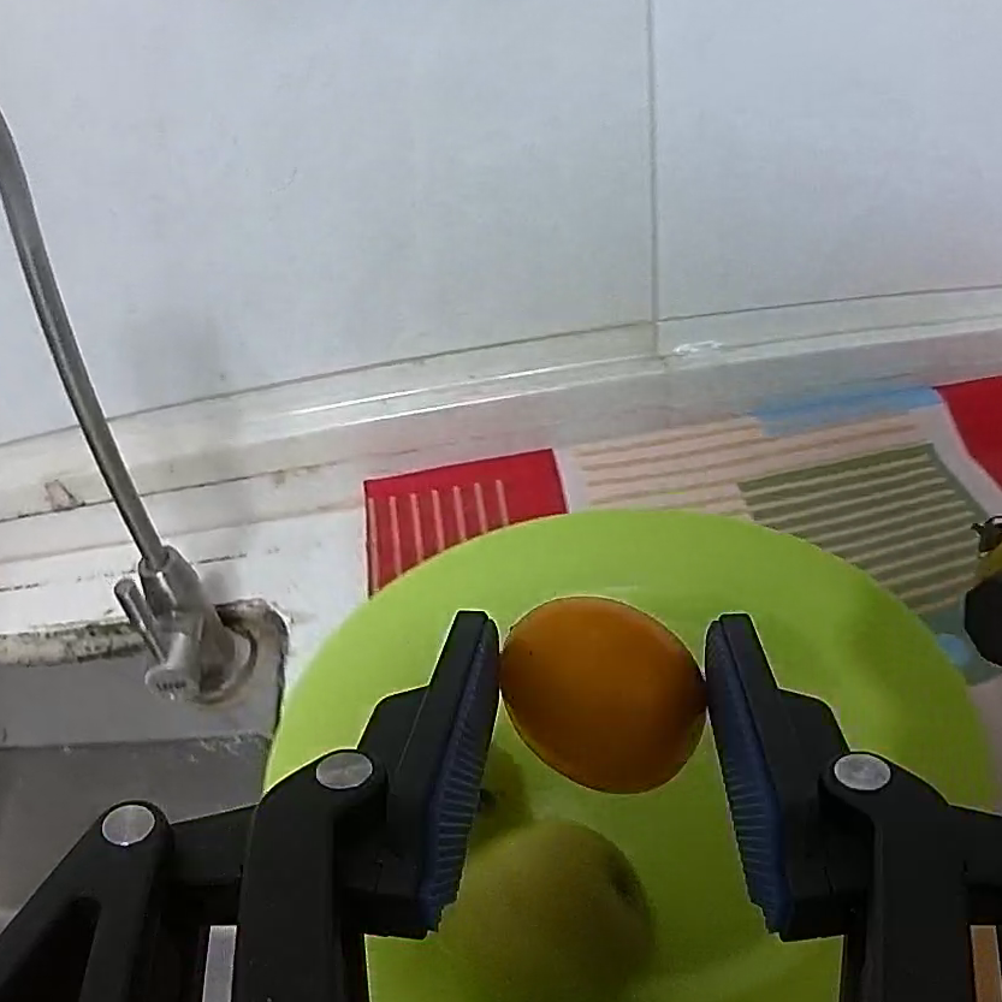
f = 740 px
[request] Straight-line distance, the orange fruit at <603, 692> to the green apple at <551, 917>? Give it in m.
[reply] I'd say 0.067 m.
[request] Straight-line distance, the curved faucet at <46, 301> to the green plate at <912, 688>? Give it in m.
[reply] I'd say 0.297 m.
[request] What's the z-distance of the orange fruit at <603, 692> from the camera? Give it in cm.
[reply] That's 11.1 cm.
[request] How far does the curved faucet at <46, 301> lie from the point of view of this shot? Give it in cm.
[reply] 17.2 cm, roughly.
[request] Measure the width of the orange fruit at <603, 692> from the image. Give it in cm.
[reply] 3.7 cm or so.
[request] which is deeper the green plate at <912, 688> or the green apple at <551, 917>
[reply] The farther one is the green plate.
